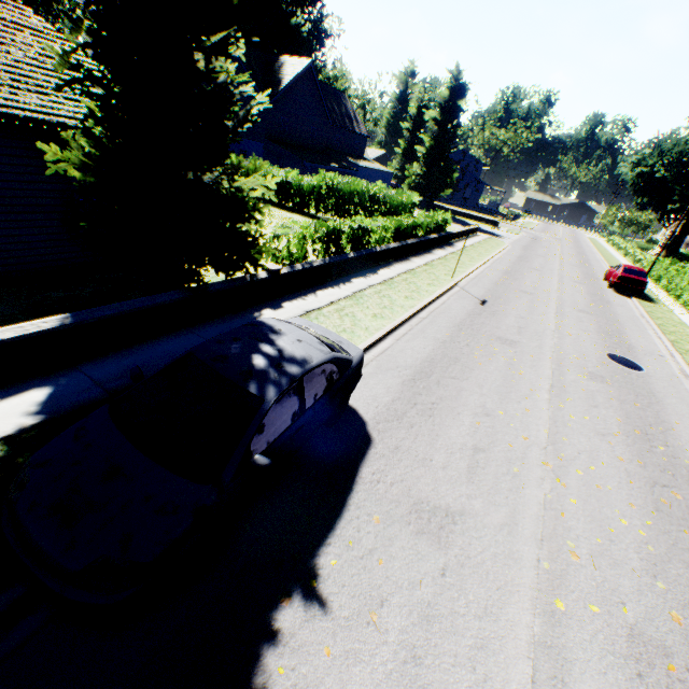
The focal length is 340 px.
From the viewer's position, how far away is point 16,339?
527 centimetres

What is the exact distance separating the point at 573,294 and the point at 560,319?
639 cm

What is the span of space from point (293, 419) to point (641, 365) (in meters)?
13.3

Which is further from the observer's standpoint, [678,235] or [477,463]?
[678,235]

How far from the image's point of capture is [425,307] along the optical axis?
41.4 feet

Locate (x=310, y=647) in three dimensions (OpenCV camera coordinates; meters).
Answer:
(-0.33, 2.94, 3.34)

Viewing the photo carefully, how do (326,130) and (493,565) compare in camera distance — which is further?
(326,130)

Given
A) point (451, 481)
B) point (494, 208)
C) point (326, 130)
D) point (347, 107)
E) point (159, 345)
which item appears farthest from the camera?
point (494, 208)

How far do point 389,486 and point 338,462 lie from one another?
2.78 ft

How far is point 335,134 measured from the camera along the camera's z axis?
41.2m

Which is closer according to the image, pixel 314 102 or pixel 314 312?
pixel 314 312

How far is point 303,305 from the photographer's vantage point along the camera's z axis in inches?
401

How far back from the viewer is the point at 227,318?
28.0 feet

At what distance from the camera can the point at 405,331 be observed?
10.4 metres

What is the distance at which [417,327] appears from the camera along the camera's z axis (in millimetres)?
10773

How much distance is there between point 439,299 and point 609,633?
11.0m

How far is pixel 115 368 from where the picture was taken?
6082 mm

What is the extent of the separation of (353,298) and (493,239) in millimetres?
27199

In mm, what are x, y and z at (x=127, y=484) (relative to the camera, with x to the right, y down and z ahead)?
(-2060, 1334, 3271)

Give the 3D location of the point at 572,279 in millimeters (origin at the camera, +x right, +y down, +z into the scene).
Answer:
(15708, -4493, 23766)

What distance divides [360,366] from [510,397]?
432 centimetres

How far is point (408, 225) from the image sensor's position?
65.0ft

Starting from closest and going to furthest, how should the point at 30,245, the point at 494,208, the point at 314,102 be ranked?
the point at 30,245 → the point at 314,102 → the point at 494,208
